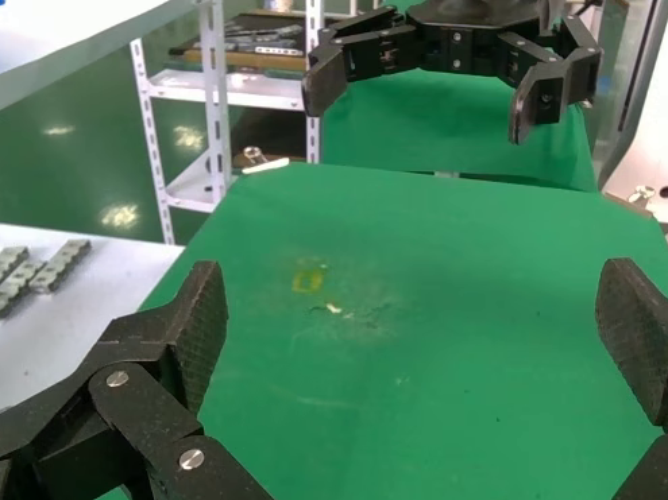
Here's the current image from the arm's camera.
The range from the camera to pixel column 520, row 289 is 63 cm.
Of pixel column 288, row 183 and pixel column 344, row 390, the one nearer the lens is pixel column 344, row 390.
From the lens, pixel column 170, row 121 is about 255 cm away.
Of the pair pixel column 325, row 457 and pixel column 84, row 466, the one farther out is pixel column 325, row 457.
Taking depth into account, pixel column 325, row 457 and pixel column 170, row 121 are 232 cm apart.
